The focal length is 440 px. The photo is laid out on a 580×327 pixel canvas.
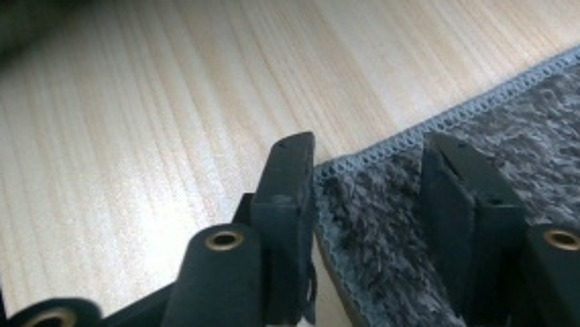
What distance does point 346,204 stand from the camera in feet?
0.37

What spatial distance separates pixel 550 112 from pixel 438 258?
63 millimetres

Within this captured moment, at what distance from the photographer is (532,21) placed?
0.13 meters

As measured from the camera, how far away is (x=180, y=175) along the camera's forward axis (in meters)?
0.12

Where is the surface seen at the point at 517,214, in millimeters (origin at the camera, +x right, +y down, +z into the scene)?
(35, 8, 66)

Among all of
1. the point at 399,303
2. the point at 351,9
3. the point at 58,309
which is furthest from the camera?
the point at 351,9

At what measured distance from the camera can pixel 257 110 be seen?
4.94 inches

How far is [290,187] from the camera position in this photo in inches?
2.93

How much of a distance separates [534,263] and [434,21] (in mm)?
91

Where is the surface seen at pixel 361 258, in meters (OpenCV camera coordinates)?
(0.018, 0.023, 0.108)

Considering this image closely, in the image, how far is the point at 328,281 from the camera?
4.26 inches

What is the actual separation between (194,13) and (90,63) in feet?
0.11

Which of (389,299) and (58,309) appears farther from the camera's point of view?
(389,299)

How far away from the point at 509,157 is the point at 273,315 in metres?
0.08

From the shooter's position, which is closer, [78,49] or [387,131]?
[387,131]

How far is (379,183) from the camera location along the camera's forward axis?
0.375 ft

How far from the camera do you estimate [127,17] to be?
0.466 feet

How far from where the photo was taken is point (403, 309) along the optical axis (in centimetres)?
10.3

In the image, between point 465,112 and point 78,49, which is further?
point 78,49

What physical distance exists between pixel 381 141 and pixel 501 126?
3.3 cm

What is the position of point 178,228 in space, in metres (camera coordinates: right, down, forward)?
(-0.028, 0.016, 0.116)

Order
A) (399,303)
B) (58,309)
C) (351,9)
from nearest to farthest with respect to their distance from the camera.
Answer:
(58,309) < (399,303) < (351,9)

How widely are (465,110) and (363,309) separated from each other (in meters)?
0.06
